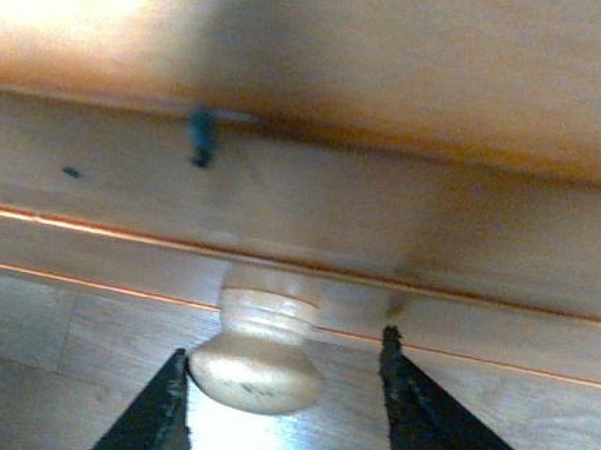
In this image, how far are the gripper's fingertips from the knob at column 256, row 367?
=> 0.011 m
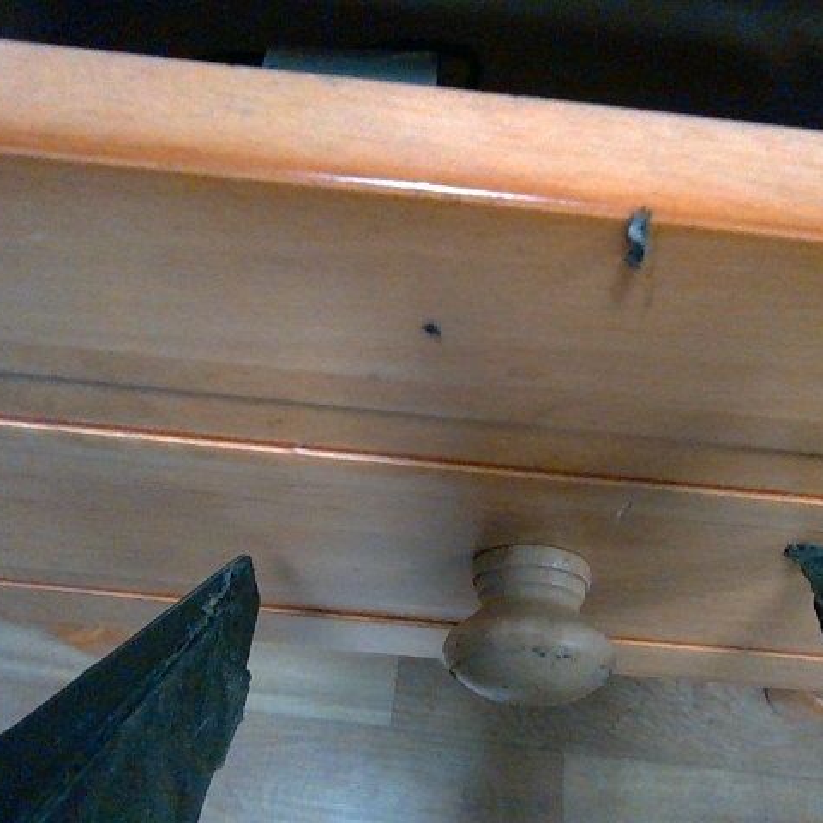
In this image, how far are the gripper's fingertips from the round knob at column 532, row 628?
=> 0.010 m
